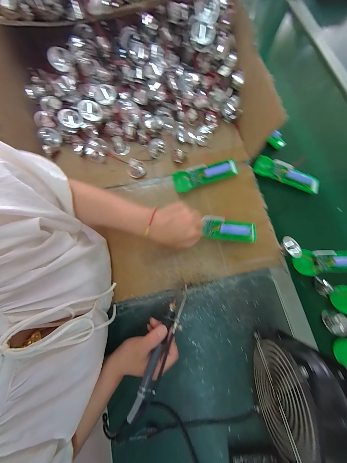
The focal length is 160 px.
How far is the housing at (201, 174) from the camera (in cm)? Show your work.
Opposite edges: (173, 184), (236, 168)
Real size ~ 16.6 cm
Size in the image = sqrt((236 - 173)**2 + (184 - 168)**2) = 65 px
Depth = focal length * real size / size in the image = 160 * 16.6 / 65 = 40.9 cm
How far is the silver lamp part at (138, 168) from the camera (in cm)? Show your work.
Opposite edges: (136, 159), (136, 179)
Real size ~ 5.0 cm
Size in the image = 179 - 159 = 20 px
Depth = focal length * real size / size in the image = 160 * 5.0 / 20 = 40.0 cm
